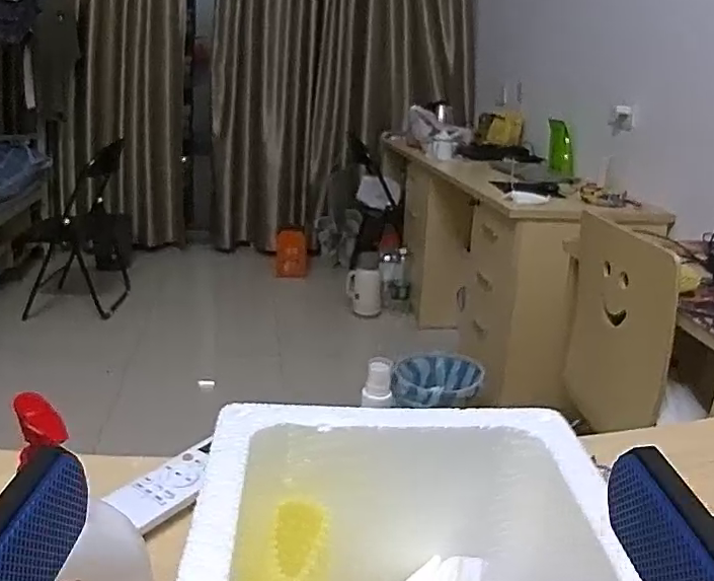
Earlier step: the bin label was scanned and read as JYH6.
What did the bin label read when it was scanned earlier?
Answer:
The bin label read JYH6.
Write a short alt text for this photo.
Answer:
A robot gripper's view across a room with long curtains, a folding chair and a cluttered desk.
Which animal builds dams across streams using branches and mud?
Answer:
The beaver
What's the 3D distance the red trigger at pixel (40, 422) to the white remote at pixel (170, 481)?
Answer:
26.9 cm
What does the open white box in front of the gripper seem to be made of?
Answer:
It seems to be made of polystyrene foam.
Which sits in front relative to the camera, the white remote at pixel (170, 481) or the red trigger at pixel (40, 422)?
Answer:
the red trigger
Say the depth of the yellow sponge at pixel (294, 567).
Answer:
24.6 cm
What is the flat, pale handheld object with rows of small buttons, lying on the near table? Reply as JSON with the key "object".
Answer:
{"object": "remote control"}
